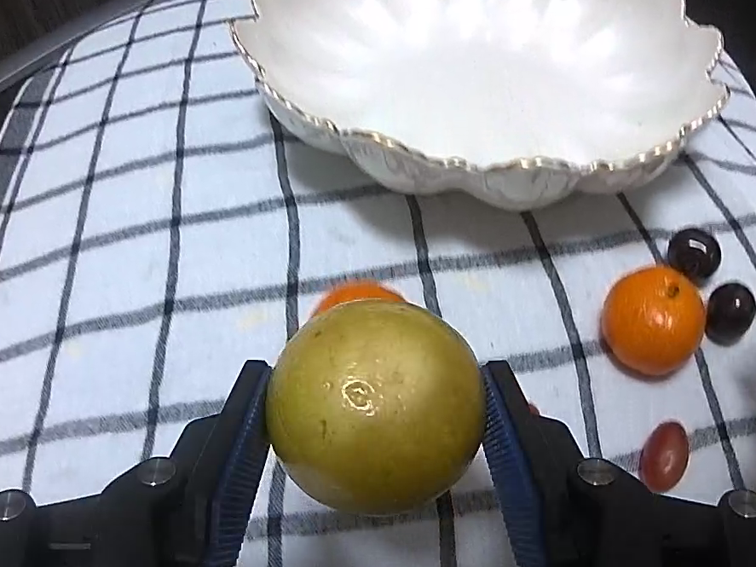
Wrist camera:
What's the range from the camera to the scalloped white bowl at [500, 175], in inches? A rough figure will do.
8 inches
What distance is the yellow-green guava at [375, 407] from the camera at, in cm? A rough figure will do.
9 centimeters
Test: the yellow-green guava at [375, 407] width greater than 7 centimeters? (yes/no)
No
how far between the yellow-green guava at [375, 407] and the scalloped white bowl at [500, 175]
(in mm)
130 millimeters
